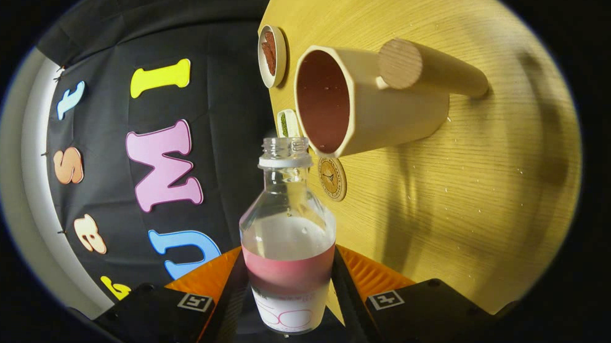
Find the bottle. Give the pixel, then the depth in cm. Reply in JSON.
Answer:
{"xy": [287, 232], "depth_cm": 10.5}

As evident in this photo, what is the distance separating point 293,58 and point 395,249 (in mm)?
501

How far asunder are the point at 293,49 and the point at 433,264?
550 mm

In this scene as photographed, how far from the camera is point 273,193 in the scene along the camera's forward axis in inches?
4.48

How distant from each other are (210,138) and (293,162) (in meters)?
0.68

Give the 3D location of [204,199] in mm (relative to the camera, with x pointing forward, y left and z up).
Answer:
(677, 371, -122)

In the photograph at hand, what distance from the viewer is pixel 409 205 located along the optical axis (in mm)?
229

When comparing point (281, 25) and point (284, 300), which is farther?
point (281, 25)

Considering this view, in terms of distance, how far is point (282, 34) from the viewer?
0.41m

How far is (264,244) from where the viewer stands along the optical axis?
0.339 feet

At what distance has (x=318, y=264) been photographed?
107 millimetres

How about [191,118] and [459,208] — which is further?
[191,118]

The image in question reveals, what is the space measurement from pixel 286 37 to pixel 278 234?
52.7 centimetres

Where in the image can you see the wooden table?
(478,183)

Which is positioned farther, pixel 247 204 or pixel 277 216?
pixel 247 204

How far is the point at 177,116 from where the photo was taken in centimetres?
62.6

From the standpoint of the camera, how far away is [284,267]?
10.1cm

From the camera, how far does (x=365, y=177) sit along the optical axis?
0.30 metres

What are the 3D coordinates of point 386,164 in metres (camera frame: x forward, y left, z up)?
(0.254, -0.108, 0.010)

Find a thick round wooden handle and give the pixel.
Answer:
[423, 69]
